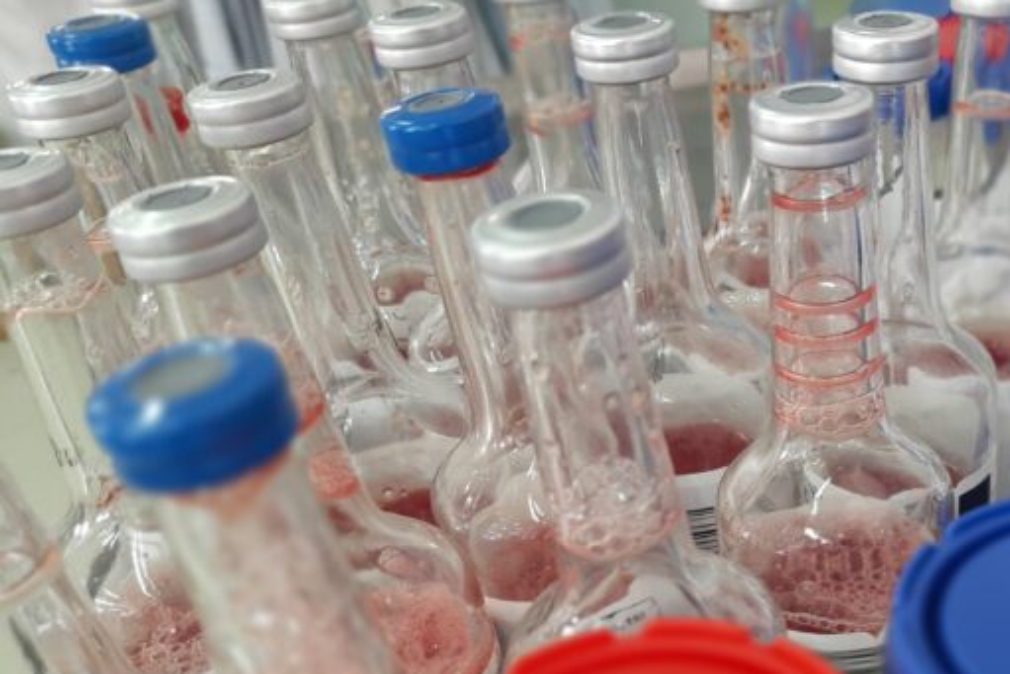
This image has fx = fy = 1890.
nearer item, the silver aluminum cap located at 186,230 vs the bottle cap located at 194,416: The bottle cap.
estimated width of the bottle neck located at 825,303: 1.7 cm.
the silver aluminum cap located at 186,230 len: 2.1 cm.
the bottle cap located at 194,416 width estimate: 2.3 cm.
